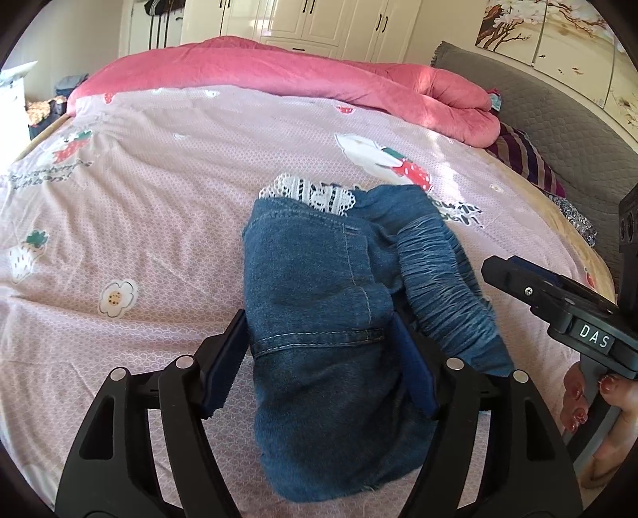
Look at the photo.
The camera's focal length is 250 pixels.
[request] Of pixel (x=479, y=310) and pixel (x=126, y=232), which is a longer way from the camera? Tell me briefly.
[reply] Pixel (x=126, y=232) is the more distant one.
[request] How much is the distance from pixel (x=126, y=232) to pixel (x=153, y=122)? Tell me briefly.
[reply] 0.262 m or so.
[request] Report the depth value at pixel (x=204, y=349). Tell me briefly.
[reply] Somewhere near 0.080 m.
